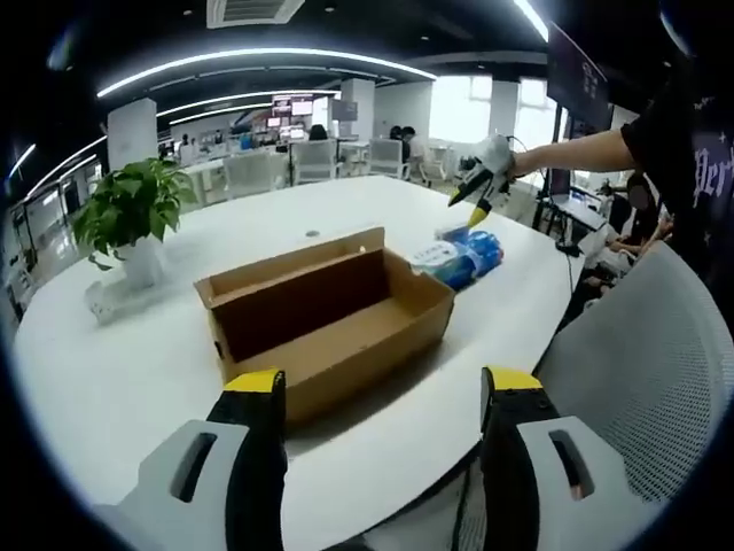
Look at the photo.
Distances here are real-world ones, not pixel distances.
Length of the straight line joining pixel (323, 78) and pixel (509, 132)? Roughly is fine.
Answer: About 16 ft
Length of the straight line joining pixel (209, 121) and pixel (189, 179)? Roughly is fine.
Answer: About 21 ft
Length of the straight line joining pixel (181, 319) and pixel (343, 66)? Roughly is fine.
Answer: About 20 ft
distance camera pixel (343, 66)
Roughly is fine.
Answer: About 14 ft
